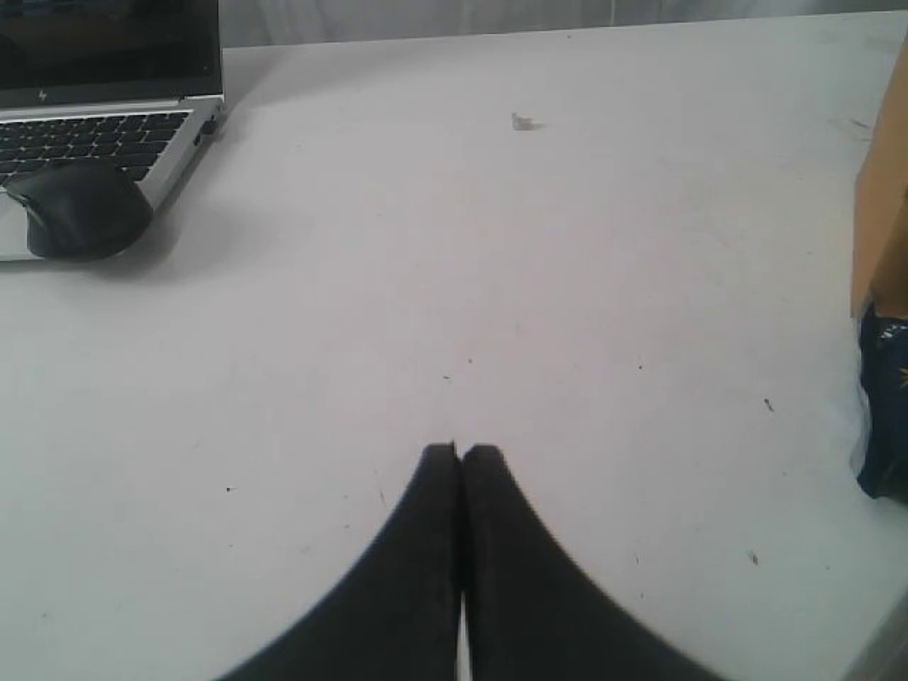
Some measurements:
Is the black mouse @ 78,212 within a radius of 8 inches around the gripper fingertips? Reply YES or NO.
NO

